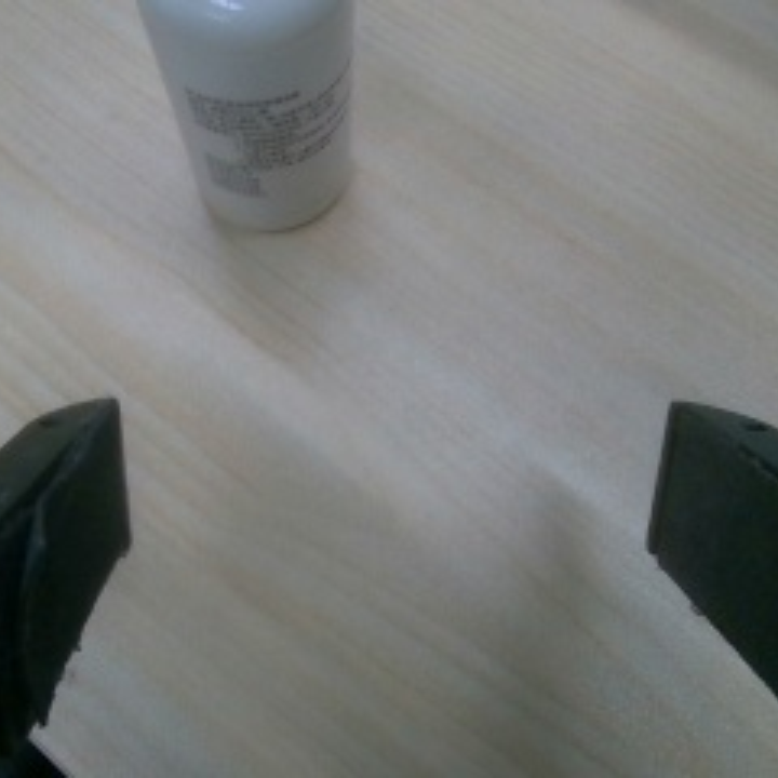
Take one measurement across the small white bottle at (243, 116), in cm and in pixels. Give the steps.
Actual span ≈ 2.7 cm
Edge pixels: (176, 116), (348, 116)
Span in pixels = 348 - 176 = 172 px
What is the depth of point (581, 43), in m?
0.14
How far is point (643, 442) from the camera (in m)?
0.12
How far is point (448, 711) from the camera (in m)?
0.11
